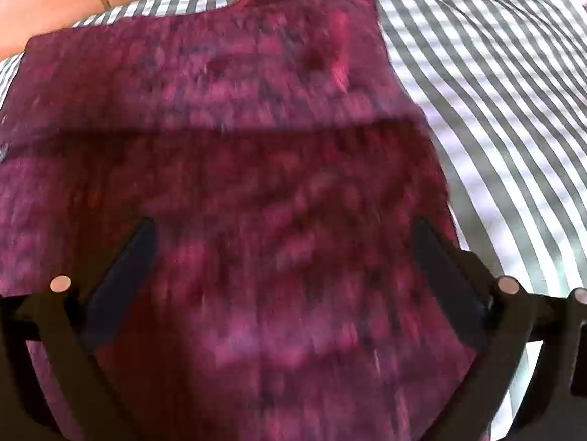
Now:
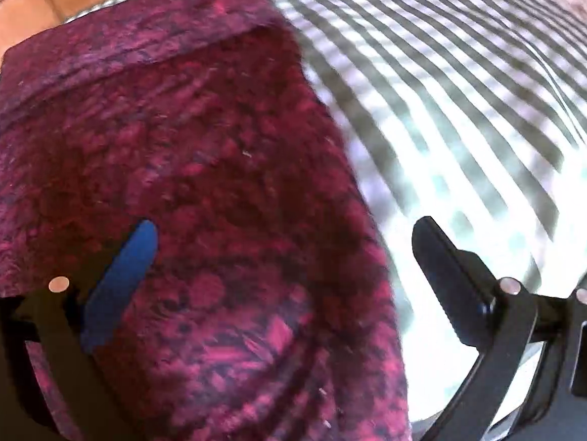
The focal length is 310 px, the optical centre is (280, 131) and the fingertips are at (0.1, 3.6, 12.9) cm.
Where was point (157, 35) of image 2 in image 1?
[239, 93]
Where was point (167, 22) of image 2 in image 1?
[255, 75]
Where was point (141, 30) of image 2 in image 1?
[215, 78]
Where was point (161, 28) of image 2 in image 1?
[246, 83]
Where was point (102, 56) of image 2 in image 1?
[153, 103]
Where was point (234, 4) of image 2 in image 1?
[355, 73]
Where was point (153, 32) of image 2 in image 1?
[234, 86]
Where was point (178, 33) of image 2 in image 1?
[272, 99]
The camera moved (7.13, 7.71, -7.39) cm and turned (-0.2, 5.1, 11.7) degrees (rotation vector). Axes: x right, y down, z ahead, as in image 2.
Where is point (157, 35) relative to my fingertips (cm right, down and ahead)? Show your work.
Same point in image 1: (239, 93)
Lens distortion: too large to triangulate
Depth by eye ≈ 28.1 cm
Right of the camera ≈ -12.2 cm
Down from the camera ≈ -9.6 cm
From the fingertips = (right, down, depth) - fingertips = (-12.2, -9.6, 28.1) - (0.1, 3.6, 12.9) = (-12.3, -13.2, 15.2) cm
Between the fingers? no
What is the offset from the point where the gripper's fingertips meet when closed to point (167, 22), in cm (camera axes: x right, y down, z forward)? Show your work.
Same point in image 1: (255, 75)
Lens distortion: too large to triangulate
Depth by eye ≈ 28.7 cm
Right of the camera ≈ -11.5 cm
Down from the camera ≈ -11.1 cm
From the fingertips = (right, down, depth) - fingertips = (-11.5, -11.1, 28.7) - (0.1, 3.6, 12.9) = (-11.6, -14.7, 15.8) cm
Between the fingers? no
